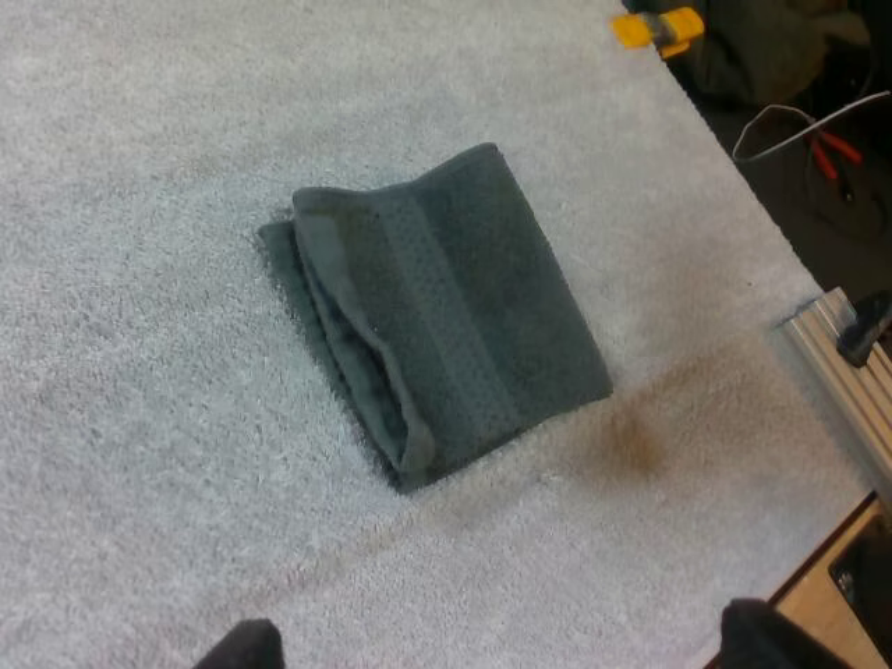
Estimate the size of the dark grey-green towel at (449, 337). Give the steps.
Physical size ≈ 15.5 cm
Edges: (378, 191), (501, 444)
Size in pixels = sqrt((501 - 378)^2 + (444 - 191)^2) = 281 px
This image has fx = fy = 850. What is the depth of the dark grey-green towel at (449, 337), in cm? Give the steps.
Depth = focal length * physical size / size in pixels = 850 * 15.5 / 281 = 46.9 cm
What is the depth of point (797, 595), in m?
0.517
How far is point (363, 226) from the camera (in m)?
0.457
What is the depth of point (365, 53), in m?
0.515
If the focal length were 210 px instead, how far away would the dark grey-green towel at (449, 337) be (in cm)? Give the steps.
Depth = focal length * physical size / size in pixels = 210 * 15.5 / 281 = 11.6 cm
